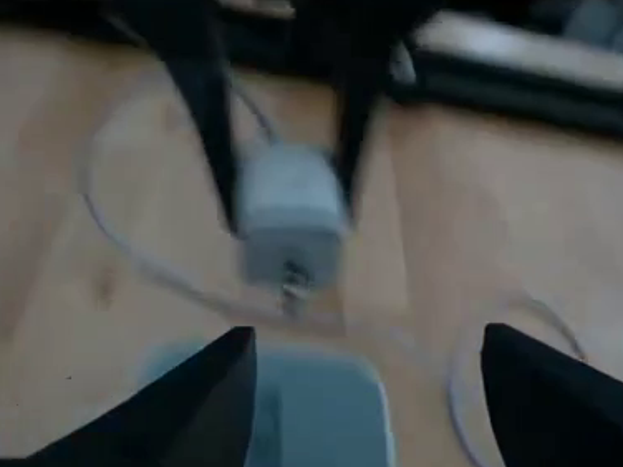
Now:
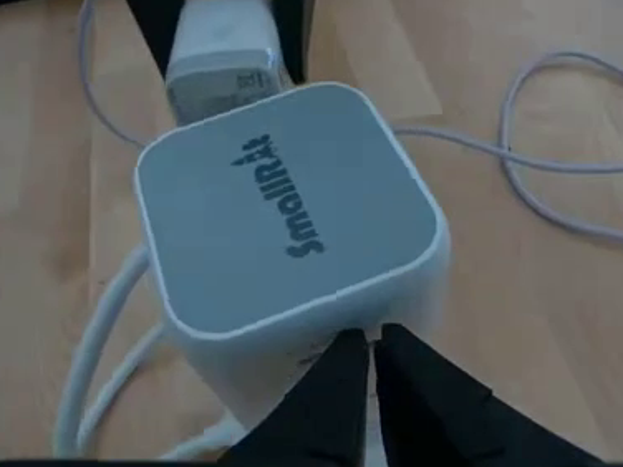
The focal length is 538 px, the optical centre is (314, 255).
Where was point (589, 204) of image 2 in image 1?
hidden
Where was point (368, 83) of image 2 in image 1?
[351, 257]
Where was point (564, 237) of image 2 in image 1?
out of view
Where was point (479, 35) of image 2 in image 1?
[464, 249]
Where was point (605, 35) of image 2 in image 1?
[569, 293]
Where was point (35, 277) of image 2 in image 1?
out of view
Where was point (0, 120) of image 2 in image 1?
out of view
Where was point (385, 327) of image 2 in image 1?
on the gripper
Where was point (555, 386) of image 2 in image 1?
out of view
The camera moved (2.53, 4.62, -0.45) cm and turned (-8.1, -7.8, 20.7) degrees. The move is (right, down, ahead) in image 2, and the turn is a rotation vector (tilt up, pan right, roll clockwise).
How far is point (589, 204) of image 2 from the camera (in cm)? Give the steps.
Match in image 1: hidden, so can't triangulate
Depth: about 27.4 cm
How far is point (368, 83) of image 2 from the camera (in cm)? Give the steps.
Match in image 1: (351, 257)
Lens distortion: small
With the camera's turn undone = (351, 257) rotated by (8.1, 7.8, -20.7) degrees = (409, 154)
Shift in y = 154 - 83 = 71 px
Pixels from centre = 154 - 255 = -101 px
Depth = (focal length * move down - pixels from centre * move ahead) / shift = (538 * 4.62 - (-101) * (-0.45)) / 71 = (2485.56 - 45.45) / 71 = 2440.11 / 71 = 34.4 cm
